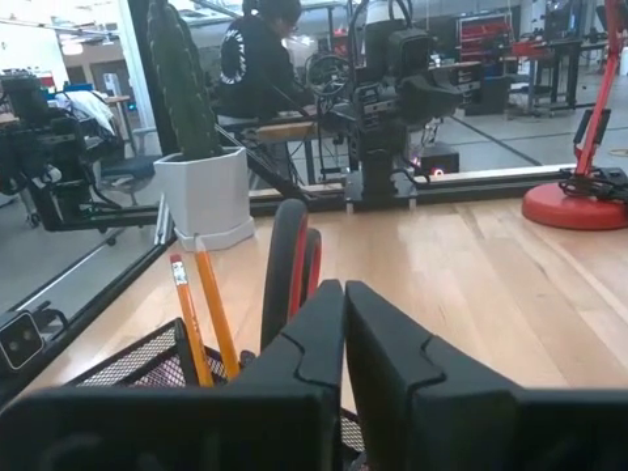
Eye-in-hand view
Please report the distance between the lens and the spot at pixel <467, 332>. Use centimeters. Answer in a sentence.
The spot at pixel <467, 332> is at a depth of 39.6 cm.
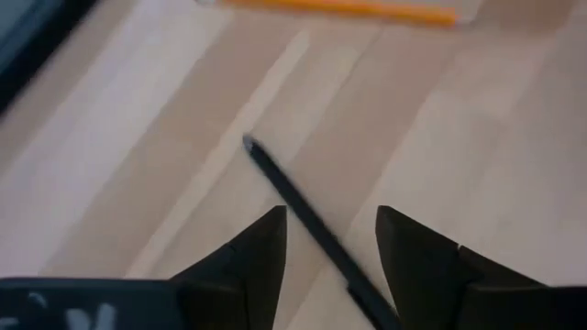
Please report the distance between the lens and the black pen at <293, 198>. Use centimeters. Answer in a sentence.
The black pen at <293, 198> is at a depth of 17.1 cm.
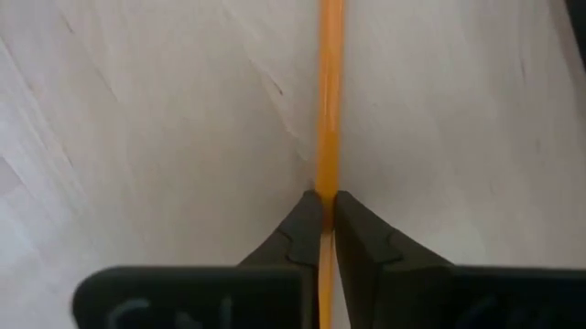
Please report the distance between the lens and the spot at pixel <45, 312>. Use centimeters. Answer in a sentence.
The spot at pixel <45, 312> is at a depth of 11.5 cm.
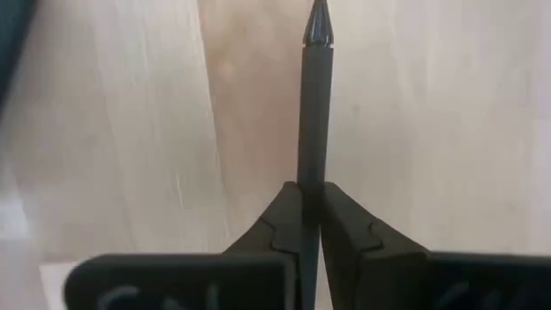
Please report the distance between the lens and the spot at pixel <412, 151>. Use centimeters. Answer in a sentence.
The spot at pixel <412, 151> is at a depth of 12.8 cm.
